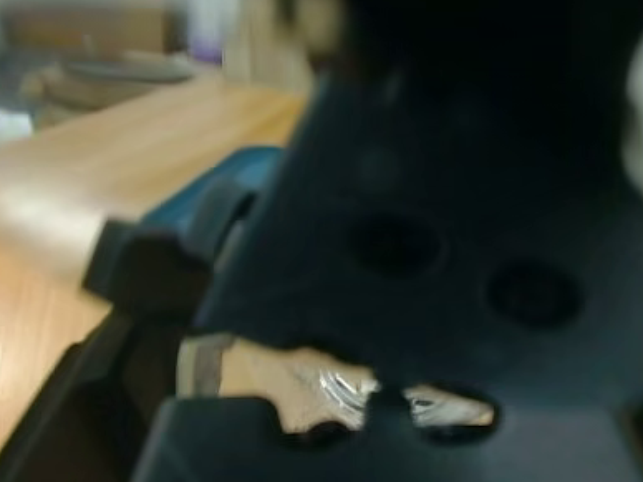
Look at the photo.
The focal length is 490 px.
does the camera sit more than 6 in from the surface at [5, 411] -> Yes
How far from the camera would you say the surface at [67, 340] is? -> Roughly 21.4 cm from the viewpoint.
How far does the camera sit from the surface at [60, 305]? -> Somewhere near 21.6 cm.
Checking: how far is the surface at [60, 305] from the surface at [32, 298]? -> It's about 1.3 cm.
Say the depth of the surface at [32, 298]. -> Maybe 21.8 cm.
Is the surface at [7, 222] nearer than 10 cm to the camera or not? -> No
